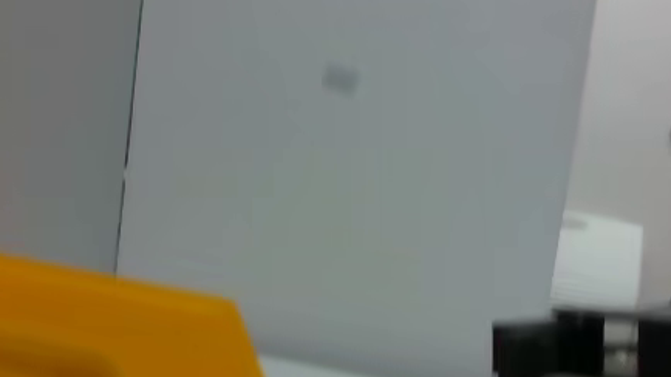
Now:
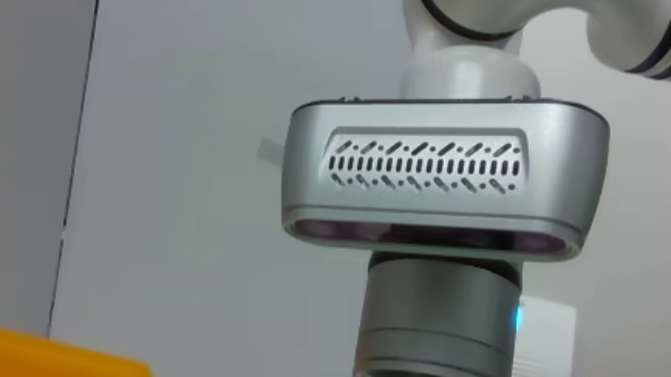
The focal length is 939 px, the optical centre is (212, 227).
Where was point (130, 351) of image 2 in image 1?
[201, 287]
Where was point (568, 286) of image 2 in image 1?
[635, 203]
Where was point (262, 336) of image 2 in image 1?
[336, 266]
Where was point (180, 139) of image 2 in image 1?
[241, 66]
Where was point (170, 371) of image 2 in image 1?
[243, 306]
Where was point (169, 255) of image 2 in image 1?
[236, 187]
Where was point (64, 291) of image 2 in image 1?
[130, 229]
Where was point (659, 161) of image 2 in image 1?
out of view
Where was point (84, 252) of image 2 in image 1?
[148, 189]
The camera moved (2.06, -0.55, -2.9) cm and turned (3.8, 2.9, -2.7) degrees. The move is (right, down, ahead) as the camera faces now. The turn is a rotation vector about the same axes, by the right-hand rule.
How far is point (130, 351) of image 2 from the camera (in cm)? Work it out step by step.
In image 1: (201, 287)
Lens distortion: small
With the camera's turn undone = (201, 287) rotated by (-3.8, -2.9, 2.7) degrees = (149, 348)
Disparity in x = 149 - 130 = 19 px
Pixels from centre = 149 - 212 = -63 px
Depth = (focal length * move right - pixels from centre * move ahead) / disparity = (939 * 2.06 - (-63) * (-2.9)) / 19 = (1934.34 - 182.7) / 19 = 1751.64 / 19 = 92.2 cm
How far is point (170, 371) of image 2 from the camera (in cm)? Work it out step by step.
In image 1: (243, 306)
Lens distortion: small
With the camera's turn undone = (243, 306) rotated by (-3.8, -2.9, 2.7) degrees = (190, 369)
Disparity in x = 190 - 170 = 20 px
Pixels from centre = 190 - 212 = -22 px
Depth = (focal length * move right - pixels from centre * move ahead) / disparity = (939 * 2.06 - (-22) * (-2.9)) / 20 = (1934.34 - 63.8) / 20 = 1870.54 / 20 = 93.5 cm
